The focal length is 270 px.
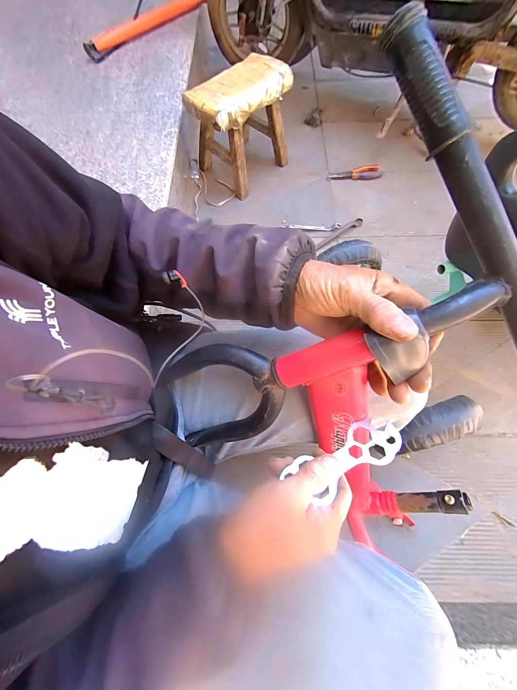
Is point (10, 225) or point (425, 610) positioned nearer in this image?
point (10, 225)

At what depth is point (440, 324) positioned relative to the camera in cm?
20.0

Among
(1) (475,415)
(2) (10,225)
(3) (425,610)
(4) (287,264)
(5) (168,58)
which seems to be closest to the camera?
(2) (10,225)

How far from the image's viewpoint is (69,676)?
176 mm

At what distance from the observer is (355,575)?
27.7cm

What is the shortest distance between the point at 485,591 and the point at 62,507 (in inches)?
28.52

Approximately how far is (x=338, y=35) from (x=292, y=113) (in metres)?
0.272

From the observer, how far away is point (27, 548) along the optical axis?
0.180 meters

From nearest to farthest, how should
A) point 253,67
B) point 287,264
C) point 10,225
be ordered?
1. point 10,225
2. point 287,264
3. point 253,67

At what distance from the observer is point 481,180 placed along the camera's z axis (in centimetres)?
17.5

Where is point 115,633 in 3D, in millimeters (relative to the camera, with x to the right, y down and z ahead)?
(-100, 201, 190)

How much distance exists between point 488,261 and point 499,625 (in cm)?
59.4

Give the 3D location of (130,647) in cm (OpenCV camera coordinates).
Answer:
(-8.8, 20.8, 18.7)

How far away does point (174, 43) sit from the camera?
3.154ft

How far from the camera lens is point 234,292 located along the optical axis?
10.44 inches

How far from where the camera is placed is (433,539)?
1.797 ft

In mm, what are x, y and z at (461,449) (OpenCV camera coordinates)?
(449, 230, 602)

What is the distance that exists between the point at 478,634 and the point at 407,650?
1.055 feet

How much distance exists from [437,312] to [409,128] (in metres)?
1.154

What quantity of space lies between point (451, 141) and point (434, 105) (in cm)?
2.4

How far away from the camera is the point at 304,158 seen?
99.6 cm

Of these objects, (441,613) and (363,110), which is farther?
(363,110)
